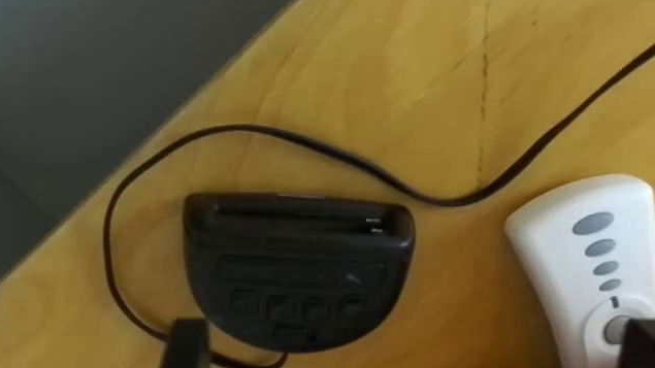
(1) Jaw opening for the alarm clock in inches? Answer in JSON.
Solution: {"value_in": 3.6}
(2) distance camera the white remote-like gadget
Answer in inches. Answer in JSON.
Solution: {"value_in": 12.8}
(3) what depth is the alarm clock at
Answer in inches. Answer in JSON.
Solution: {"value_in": 12.3}
